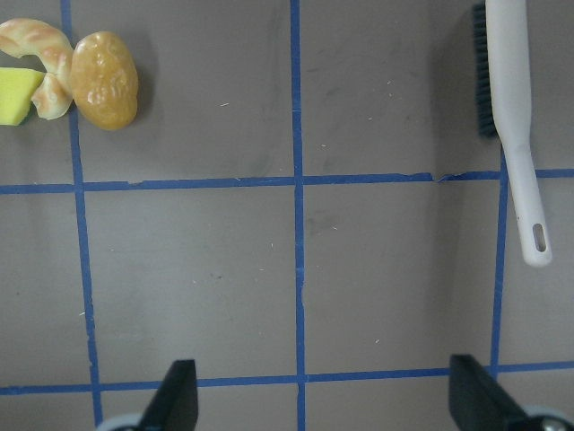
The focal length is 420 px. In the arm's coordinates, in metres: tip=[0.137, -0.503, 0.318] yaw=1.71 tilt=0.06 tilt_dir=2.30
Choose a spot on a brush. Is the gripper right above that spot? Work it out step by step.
Brush: at (500, 22)
Going straight down, the gripper lands at: (288, 247)
Error right in the image ≈ 0.211 m
Error up in the image ≈ 0.227 m
Image right, in the arm's axes = (cos(yaw), sin(yaw)) = (cos(1.71), sin(1.71)) = (-0.139, 0.990)
Image up, in the arm's axes = (-sin(yaw), cos(yaw)) = (-0.990, -0.139)
Move = error right × image right + error up × image up = 0.211 × (-0.139, 0.990) + 0.227 × (-0.990, -0.139) = (-0.254, 0.177) m
New position = tip + move = (0.137, -0.503) + (-0.254, 0.177) = (-0.117, -0.326) m
Distance to move = √((-0.254)² + 0.177²) = 0.310 m
Lined up (within 0.02 m)? 0.310 ≥ 0.02, so no
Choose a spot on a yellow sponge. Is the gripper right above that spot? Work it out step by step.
Yellow sponge: at (19, 83)
Going straight down, the gripper lands at: (288, 247)
Error right in the image ≈ -0.271 m
Error up in the image ≈ 0.179 m
Image right, in the arm's axes = (cos(yaw), sin(yaw)) = (cos(1.71), sin(1.71)) = (-0.139, 0.990)
Image up, in the arm's axes = (-sin(yaw), cos(yaw)) = (-0.990, -0.139)
Move = error right × image right + error up × image up = -0.271 × (-0.139, 0.990) + 0.179 × (-0.990, -0.139) = (-0.140, -0.293) m
New position = tip + move = (0.137, -0.503) + (-0.140, -0.293) = (-0.003, -0.796) m
Distance to move = √((-0.140)² + (-0.293)²) = 0.325 m
Lined up (within 0.02 m)? 0.325 ≥ 0.02, so no
